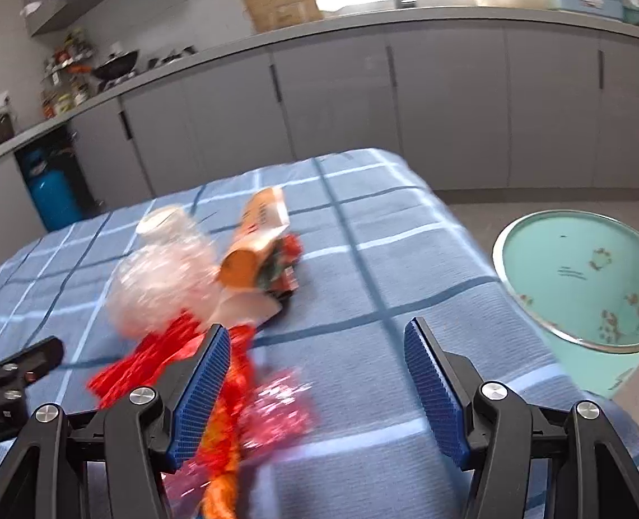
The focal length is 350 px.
Question: What is the distance between point (159, 335) and point (596, 170), measured point to point, in metres?
Answer: 1.530

Question: i need the depth for point (596, 170)
(Unit: metres)
Answer: 1.031

Question: Is it point (407, 278) or point (540, 467) that's farther from the camera?
Answer: point (407, 278)

